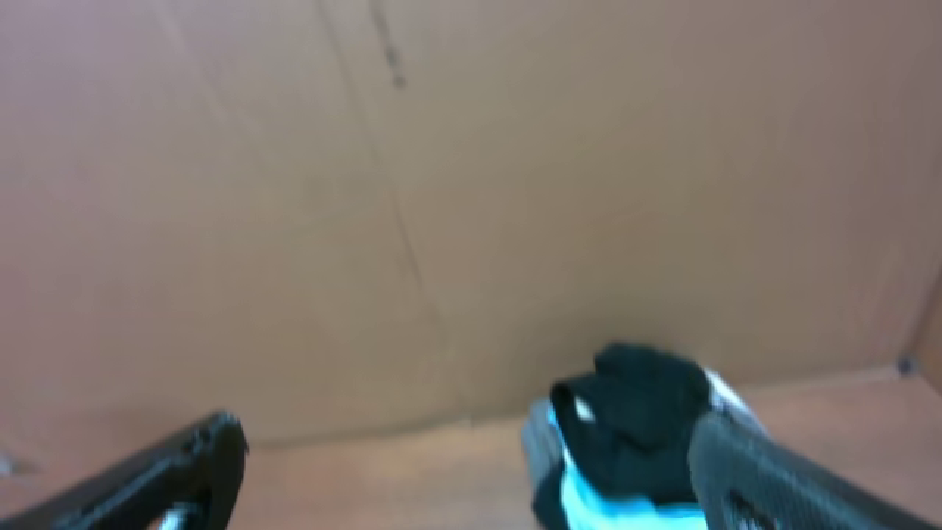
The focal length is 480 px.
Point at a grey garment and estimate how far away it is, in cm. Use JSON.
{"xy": [540, 439], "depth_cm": 66.6}
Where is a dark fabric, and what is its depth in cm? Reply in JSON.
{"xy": [645, 390], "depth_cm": 56.0}
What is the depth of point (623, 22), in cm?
45.2
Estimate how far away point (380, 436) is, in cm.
81.3
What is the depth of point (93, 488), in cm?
6.2
